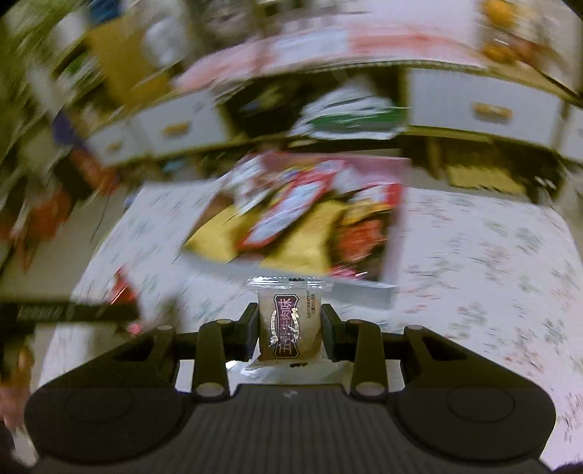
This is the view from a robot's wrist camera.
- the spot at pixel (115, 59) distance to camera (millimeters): 646
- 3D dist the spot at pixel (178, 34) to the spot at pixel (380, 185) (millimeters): 813
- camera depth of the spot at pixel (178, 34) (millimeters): 608
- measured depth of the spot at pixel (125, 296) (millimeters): 206
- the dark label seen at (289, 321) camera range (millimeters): 122
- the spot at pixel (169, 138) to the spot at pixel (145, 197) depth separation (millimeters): 351
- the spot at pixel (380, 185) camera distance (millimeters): 321
